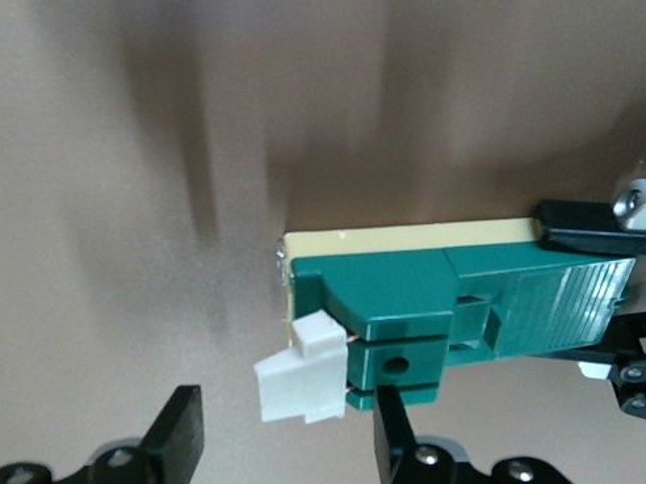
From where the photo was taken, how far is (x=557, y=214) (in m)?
0.179

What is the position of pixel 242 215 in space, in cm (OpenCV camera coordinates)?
(-2.8, -0.9, 17.4)

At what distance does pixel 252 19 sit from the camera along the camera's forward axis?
5.51 inches

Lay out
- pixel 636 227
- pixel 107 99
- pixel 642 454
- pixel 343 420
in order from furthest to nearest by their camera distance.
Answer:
pixel 642 454 → pixel 343 420 → pixel 636 227 → pixel 107 99

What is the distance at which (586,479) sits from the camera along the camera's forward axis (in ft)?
1.026

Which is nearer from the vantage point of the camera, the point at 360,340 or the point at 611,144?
the point at 360,340

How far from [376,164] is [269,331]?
81 mm

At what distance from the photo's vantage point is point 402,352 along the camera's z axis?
155 millimetres

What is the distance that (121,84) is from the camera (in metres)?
0.144

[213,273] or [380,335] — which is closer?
[380,335]

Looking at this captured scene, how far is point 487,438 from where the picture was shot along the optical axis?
0.271 m

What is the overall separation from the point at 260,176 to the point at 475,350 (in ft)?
0.322

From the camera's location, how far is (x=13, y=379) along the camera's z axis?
0.655 ft

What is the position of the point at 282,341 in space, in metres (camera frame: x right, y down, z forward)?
(-0.017, 0.041, 0.210)

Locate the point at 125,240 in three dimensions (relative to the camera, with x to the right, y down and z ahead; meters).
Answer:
(-0.067, -0.001, 0.172)

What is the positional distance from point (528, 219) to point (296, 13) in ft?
0.368

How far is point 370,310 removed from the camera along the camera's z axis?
0.150 m

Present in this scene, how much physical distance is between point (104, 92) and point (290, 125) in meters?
0.055

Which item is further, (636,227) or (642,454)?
(642,454)

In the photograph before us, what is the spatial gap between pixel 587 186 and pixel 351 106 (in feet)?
0.322

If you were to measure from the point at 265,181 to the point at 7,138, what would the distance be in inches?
3.08

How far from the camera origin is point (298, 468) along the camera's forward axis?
0.854 feet

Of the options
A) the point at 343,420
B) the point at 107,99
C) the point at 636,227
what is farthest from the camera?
the point at 343,420
